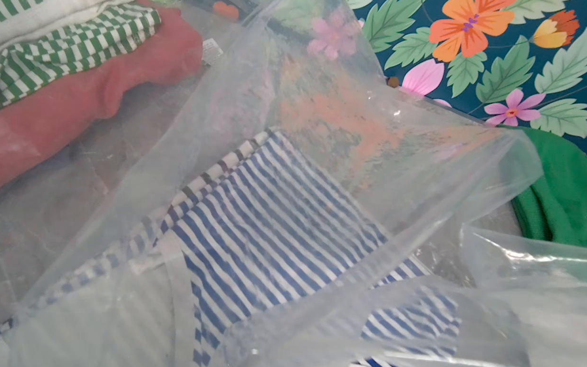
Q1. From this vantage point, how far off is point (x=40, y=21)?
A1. I'd say 20.0 centimeters.

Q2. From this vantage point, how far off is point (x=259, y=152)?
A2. I'd say 27.3 centimeters.

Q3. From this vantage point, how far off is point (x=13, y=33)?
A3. I'd say 18.5 centimeters.

